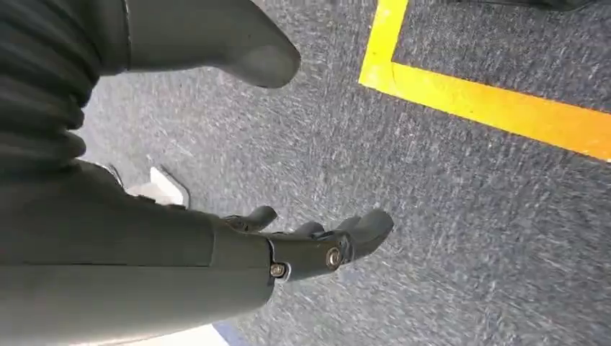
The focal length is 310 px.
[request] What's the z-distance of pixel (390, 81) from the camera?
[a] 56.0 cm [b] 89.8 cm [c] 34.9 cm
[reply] a
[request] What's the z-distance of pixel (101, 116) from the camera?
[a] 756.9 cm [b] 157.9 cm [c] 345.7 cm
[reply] b
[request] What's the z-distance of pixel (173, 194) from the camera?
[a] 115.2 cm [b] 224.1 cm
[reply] a
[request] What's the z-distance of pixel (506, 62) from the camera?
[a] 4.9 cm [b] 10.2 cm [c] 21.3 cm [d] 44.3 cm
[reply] d
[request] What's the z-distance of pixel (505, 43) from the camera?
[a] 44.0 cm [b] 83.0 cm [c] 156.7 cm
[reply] a
